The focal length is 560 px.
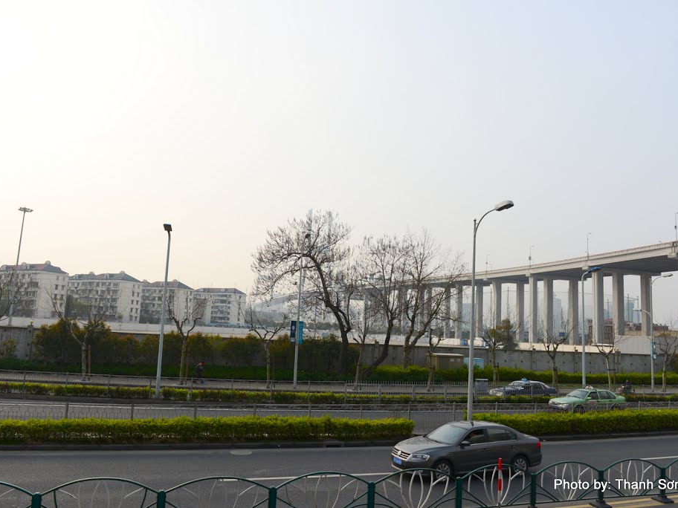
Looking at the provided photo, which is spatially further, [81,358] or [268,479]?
[81,358]

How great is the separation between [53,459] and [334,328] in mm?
49077

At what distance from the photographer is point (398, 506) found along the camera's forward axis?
9.15m

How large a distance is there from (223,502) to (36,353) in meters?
34.6

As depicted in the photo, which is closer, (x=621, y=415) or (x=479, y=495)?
(x=479, y=495)

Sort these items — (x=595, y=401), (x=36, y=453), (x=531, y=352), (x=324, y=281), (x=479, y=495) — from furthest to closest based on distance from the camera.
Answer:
(x=531, y=352) → (x=324, y=281) → (x=595, y=401) → (x=36, y=453) → (x=479, y=495)

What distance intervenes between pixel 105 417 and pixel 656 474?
17296 millimetres

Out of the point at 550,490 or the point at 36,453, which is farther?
the point at 36,453

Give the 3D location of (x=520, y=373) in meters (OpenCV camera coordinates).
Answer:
(15.52, 10.25, 47.68)

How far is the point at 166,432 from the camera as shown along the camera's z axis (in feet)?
55.6

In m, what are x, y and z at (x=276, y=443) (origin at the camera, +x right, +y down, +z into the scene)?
(-2.03, 6.11, 17.97)

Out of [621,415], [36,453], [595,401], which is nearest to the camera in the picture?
[36,453]

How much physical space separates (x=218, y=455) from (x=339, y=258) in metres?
24.9

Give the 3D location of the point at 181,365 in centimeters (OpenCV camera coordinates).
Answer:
(-993, 708, 3522)

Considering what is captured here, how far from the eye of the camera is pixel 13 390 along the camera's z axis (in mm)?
27890

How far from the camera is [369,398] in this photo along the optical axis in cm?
3136

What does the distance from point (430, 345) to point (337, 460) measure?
24762 millimetres

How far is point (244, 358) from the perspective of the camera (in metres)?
42.4

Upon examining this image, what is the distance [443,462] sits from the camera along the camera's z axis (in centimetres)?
1307

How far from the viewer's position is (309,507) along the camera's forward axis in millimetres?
10227

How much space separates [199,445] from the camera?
56.0 feet

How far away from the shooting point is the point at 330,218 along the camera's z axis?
40004 millimetres

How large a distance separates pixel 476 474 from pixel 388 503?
3.98 metres
